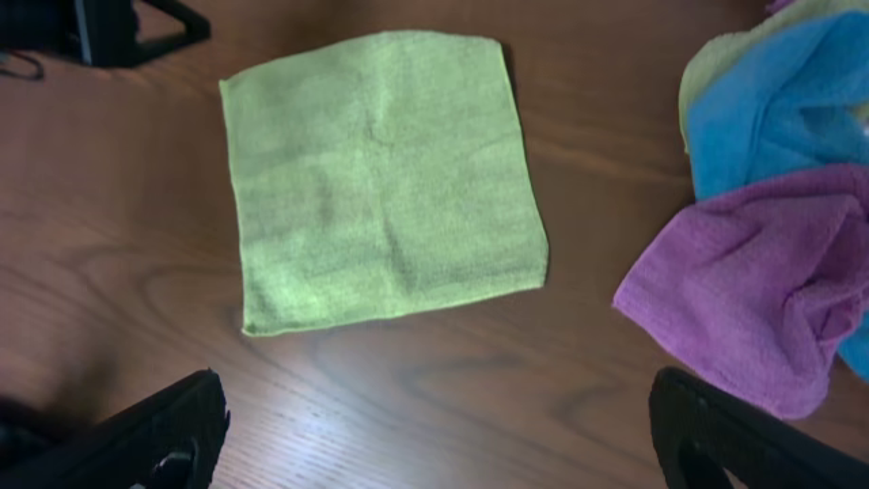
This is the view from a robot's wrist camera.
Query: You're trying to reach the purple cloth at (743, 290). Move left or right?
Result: right
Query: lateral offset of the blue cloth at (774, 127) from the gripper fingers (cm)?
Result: right by 26.6 cm
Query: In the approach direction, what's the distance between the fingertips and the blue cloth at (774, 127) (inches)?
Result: 10.9 in
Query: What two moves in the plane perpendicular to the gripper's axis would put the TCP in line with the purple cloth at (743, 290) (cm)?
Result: right by 22.8 cm, down by 9.3 cm
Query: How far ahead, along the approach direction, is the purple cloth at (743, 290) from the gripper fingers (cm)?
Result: 20.7 cm
